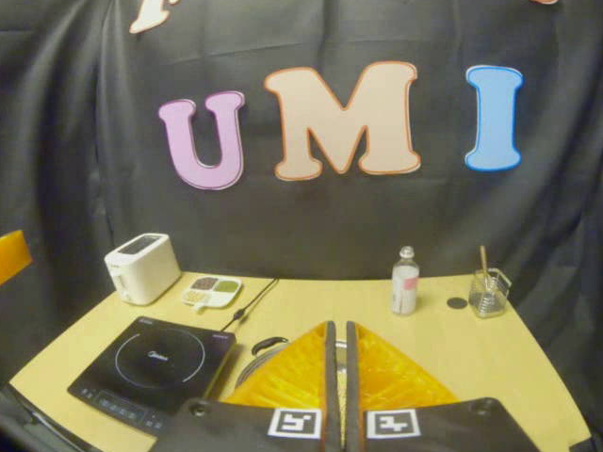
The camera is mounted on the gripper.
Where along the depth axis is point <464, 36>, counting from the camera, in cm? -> 57.9
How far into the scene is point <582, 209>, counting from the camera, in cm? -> 66.3
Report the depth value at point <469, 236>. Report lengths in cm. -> 77.9
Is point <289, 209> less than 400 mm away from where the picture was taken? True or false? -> False
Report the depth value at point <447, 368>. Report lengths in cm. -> 49.0
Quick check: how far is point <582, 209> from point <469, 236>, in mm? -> 444
